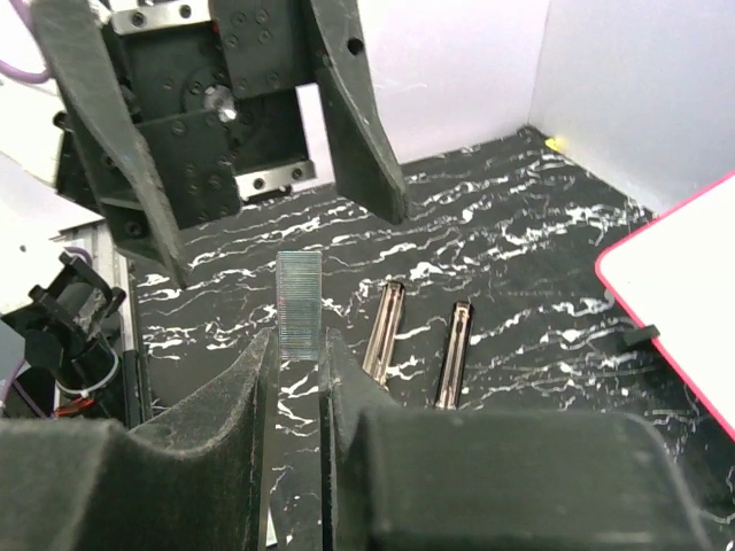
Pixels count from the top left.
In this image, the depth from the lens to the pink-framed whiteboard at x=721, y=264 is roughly 505 mm.
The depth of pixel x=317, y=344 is 142 mm.
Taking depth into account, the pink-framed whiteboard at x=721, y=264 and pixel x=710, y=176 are 229 mm apart.
